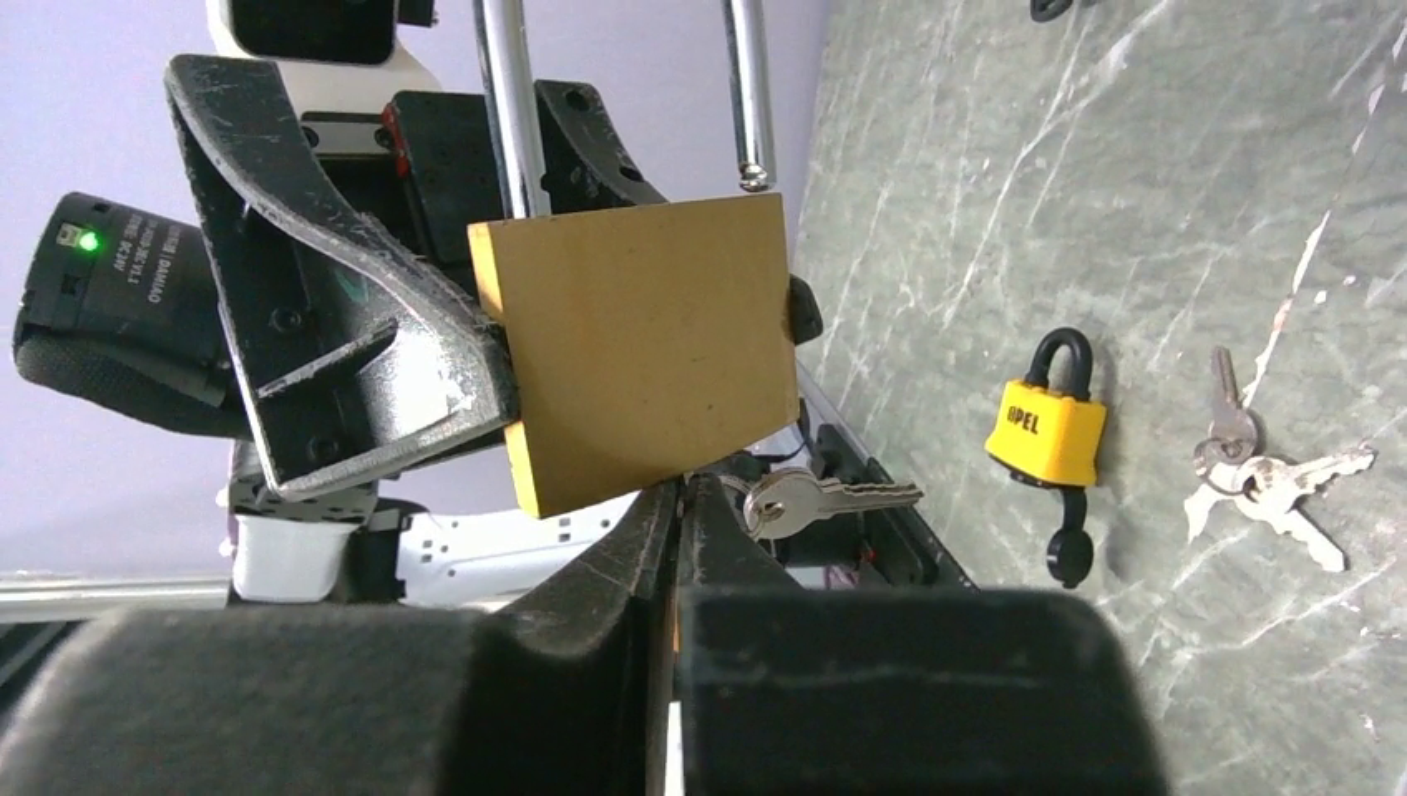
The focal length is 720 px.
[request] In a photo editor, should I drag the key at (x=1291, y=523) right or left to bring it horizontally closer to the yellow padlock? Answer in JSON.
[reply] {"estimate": "left"}
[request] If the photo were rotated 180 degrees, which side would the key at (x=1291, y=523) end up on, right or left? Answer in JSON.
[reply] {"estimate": "left"}
